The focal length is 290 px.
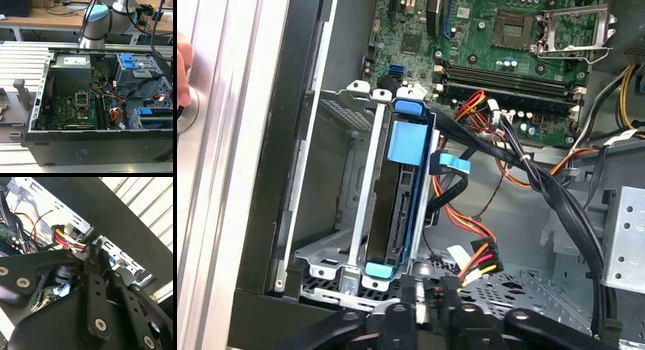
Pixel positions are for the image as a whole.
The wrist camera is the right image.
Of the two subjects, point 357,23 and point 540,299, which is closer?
point 540,299

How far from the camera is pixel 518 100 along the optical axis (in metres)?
0.297

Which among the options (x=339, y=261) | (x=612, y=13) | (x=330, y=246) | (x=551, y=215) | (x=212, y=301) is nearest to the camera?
(x=339, y=261)

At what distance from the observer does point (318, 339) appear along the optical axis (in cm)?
9.2

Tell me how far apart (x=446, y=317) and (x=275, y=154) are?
13.2cm

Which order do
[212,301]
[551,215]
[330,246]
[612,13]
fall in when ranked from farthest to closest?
[212,301] → [612,13] → [551,215] → [330,246]

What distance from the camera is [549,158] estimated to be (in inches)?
12.55

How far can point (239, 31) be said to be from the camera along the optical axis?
365 millimetres

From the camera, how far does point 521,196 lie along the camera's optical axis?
332mm

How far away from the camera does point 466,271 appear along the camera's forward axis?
178 mm

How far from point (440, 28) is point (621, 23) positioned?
6.85 inches

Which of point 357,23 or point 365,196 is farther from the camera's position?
point 357,23

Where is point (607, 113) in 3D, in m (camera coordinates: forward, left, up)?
(0.318, -0.220, 0.072)

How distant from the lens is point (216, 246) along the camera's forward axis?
0.361 meters

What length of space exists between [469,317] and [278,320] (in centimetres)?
12.5

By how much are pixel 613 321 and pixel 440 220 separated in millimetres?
195

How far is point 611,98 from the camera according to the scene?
31.6 cm

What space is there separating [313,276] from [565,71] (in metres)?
0.322

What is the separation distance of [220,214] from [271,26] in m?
0.246

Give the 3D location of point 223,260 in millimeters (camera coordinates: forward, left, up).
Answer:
(359, 232, -103)

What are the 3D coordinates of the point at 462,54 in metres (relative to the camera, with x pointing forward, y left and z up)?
(0.324, -0.060, 0.139)

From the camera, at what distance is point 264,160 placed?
17.4 centimetres

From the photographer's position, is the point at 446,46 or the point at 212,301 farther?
the point at 212,301
